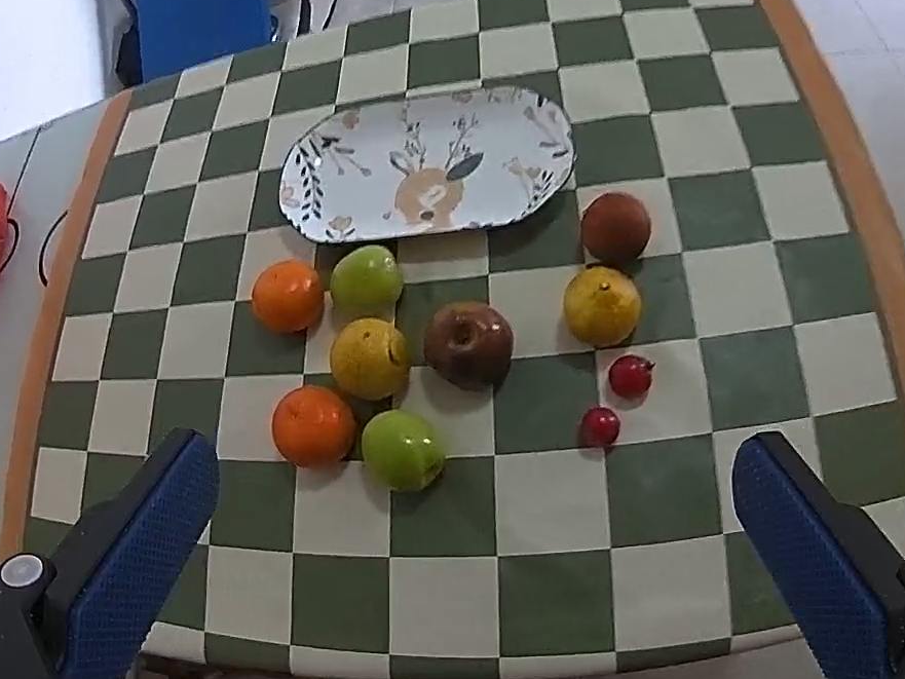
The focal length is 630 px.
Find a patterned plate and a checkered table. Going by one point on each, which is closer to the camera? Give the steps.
Patterned plate: at (428, 161), depth ≈ 57.0 cm
Checkered table: at (693, 544), depth ≈ 37.6 cm
Depths: 37.6 < 57.0
Answer: checkered table
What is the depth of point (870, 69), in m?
1.397
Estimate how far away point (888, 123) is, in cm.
130.6
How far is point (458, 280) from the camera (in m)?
0.514
